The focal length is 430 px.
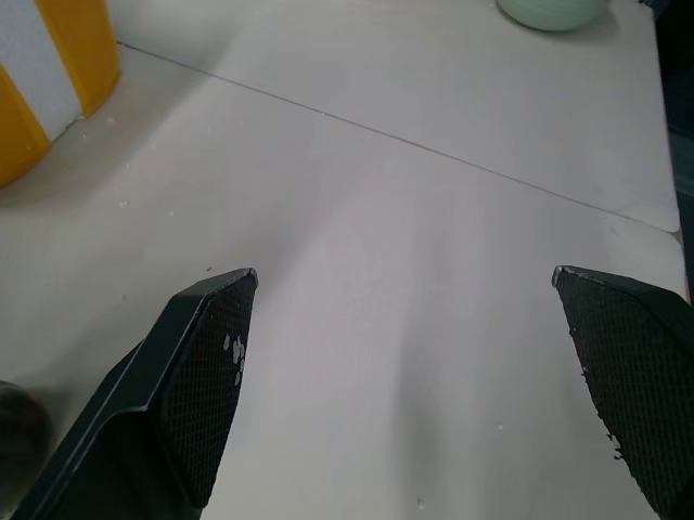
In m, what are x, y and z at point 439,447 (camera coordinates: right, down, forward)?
(0.047, 0.093, 0.209)

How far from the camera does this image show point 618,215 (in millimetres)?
331

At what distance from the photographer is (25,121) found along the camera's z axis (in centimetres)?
24.2

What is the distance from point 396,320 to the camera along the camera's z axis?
0.803 feet

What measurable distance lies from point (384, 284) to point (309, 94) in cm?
17.8

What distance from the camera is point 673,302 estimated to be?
0.071 metres

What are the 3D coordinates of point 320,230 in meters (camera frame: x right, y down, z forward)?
(-0.014, -0.018, 0.273)

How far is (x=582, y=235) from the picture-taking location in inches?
12.22

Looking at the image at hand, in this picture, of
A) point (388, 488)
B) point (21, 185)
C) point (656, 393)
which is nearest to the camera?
point (656, 393)

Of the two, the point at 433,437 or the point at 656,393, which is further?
the point at 433,437

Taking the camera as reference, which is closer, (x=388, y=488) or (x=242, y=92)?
(x=388, y=488)

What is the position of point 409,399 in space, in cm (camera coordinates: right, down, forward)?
(3.4, 7.2, 22.1)

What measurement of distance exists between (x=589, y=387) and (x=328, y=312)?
164mm

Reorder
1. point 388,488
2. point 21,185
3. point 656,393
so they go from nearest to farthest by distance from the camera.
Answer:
point 656,393 < point 388,488 < point 21,185

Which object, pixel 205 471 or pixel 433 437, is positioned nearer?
pixel 205 471

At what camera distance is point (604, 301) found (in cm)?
8.2

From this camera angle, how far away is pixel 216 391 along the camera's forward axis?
74 mm

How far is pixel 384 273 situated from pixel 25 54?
0.755 ft

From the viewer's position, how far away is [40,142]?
25.7 centimetres

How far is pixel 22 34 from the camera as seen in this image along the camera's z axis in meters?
0.220

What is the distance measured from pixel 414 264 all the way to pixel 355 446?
114mm

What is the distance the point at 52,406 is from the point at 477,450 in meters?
0.203
